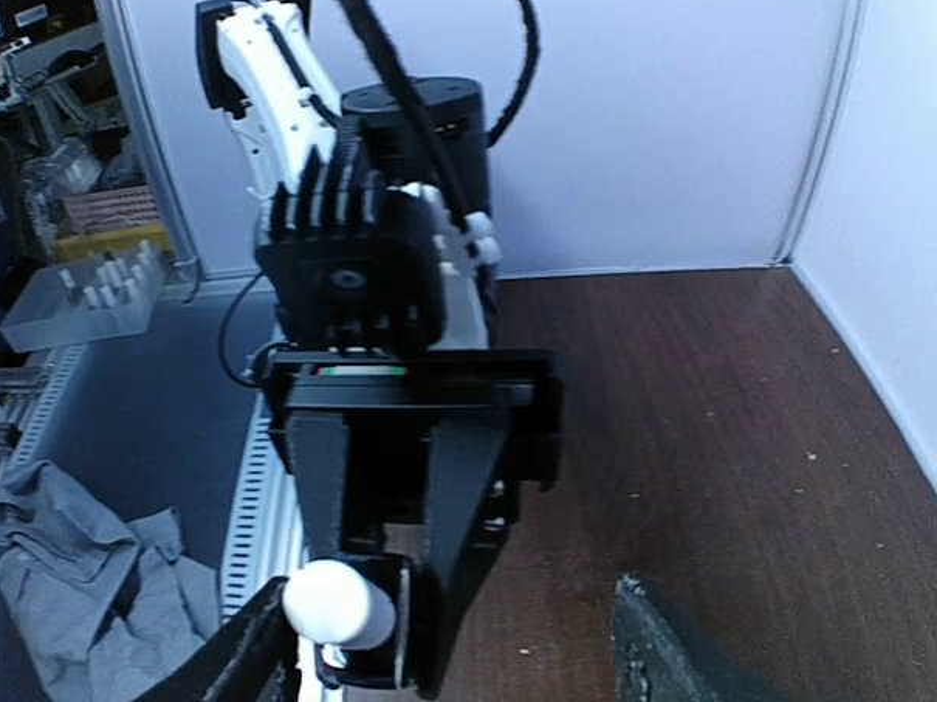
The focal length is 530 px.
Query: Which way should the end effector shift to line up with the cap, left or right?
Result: My answer: left.
